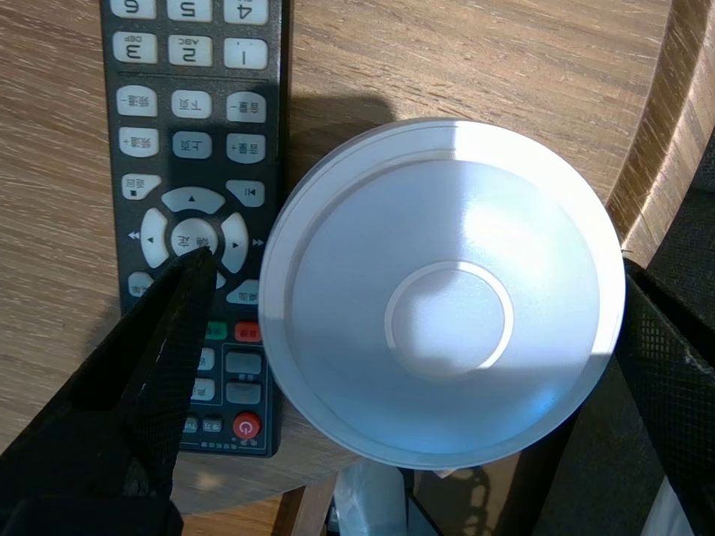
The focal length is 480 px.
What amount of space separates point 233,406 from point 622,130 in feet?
0.467

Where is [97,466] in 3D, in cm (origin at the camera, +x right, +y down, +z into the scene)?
(-3.4, 2.6, 6.1)

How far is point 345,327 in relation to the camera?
97 mm

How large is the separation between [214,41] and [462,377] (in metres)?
0.101

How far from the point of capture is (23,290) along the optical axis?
0.156m

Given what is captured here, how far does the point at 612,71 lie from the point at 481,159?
0.268ft

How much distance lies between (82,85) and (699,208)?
0.596 meters

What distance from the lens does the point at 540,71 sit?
142 mm

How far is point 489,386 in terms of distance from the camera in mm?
99

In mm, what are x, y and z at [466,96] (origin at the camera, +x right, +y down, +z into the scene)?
(32, -50, 143)

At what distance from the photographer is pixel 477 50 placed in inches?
5.55

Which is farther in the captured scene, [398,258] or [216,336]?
[216,336]

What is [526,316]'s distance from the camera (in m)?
0.096

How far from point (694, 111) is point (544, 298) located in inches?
3.43

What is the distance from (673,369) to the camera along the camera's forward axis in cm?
8.4

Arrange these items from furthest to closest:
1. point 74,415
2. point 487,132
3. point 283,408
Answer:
1. point 283,408
2. point 487,132
3. point 74,415

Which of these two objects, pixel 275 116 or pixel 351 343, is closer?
pixel 351 343

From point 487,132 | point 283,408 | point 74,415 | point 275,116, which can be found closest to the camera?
point 74,415

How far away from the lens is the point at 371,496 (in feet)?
1.783

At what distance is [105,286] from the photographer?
0.512 feet

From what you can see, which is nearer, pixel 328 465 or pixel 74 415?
pixel 74 415

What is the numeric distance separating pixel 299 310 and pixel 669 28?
5.18 inches

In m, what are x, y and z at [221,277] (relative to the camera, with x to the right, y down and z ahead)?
(-0.039, 0.003, 0.136)
